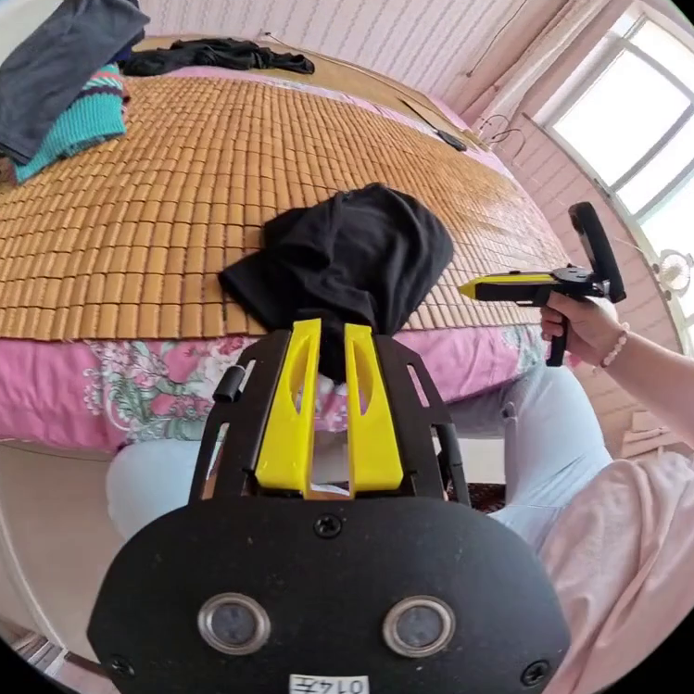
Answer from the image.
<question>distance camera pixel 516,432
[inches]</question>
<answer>17.2 in</answer>
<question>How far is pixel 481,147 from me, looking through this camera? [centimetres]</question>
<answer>110.6 cm</answer>
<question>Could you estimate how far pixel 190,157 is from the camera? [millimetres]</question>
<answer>323 mm</answer>
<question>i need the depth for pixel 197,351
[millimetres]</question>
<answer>250 mm</answer>
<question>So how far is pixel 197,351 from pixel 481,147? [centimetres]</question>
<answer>170.5 cm</answer>
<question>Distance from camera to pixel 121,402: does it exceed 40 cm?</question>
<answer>Nope</answer>
